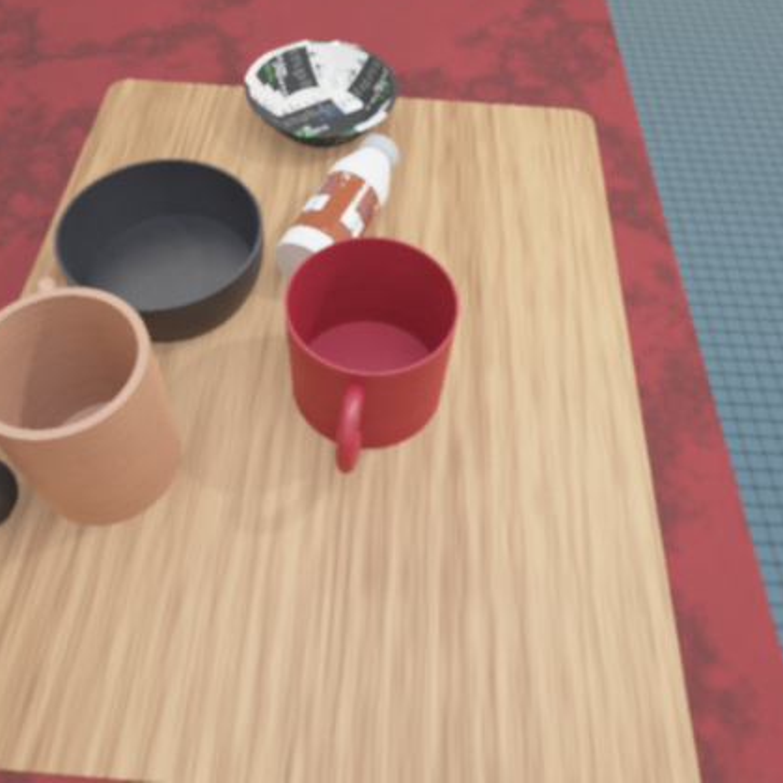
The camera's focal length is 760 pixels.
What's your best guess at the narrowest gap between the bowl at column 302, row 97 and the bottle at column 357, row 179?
0.8 cm
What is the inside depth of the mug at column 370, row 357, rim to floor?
8.0 cm
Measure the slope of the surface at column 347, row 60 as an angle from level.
55°
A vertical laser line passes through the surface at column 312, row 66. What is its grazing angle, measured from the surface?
38°
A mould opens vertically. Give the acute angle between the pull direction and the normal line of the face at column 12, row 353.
89°
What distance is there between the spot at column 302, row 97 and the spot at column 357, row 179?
15.0 cm
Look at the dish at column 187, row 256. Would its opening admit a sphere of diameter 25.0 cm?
No
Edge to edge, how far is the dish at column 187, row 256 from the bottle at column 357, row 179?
0.7 cm
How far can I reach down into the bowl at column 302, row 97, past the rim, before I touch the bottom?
2.7 cm
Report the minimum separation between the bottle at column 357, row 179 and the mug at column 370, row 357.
2.2 cm
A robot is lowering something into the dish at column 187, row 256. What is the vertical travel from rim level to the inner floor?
4.4 cm
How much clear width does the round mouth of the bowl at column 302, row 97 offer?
11.1 cm
